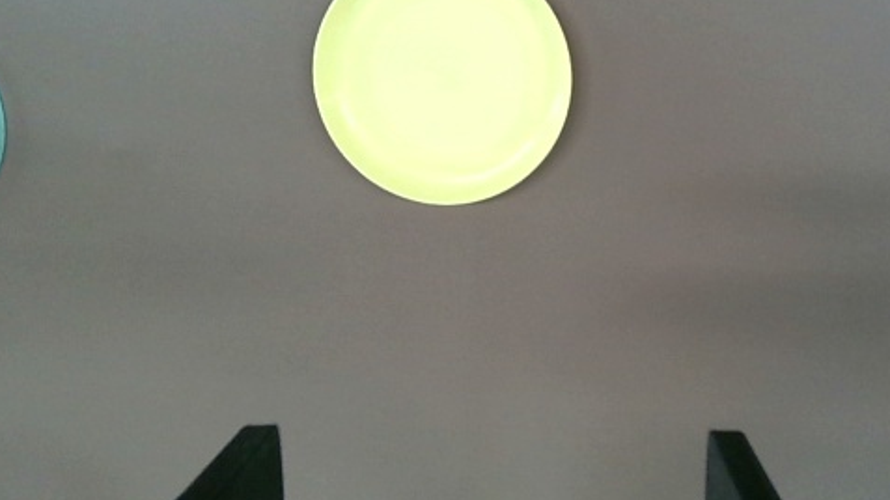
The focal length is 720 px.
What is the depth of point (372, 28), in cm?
52.2
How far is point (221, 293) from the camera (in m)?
0.578
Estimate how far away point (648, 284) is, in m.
0.569
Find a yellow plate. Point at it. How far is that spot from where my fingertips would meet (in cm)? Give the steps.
Where the fingertips would meet: at (502, 448), depth ≈ 16.4 cm
Yellow plate: at (443, 79), depth ≈ 53.1 cm
Ahead = object depth - fingertip depth = 53.1 - 16.4 = 36.7 cm
Right of the fingertips ≈ -6.7 cm
Down from the fingertips ≈ -13.8 cm
Distance = √(ahead² + right² + down²) = √(36.7² + (-6.7)² + (-13.8)²) = 39.8 cm
